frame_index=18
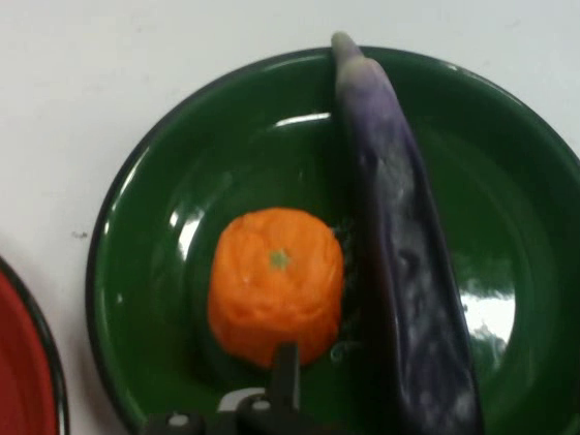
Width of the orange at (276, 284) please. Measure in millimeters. 53 mm
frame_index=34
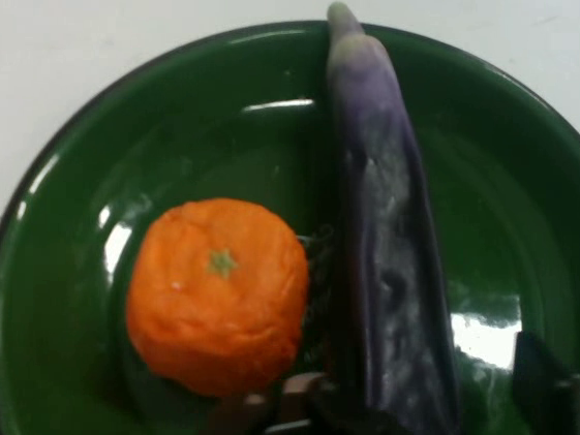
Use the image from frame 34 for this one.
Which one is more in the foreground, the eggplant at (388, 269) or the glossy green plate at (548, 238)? the eggplant
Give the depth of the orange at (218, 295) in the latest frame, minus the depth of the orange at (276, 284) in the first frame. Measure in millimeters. -52 mm
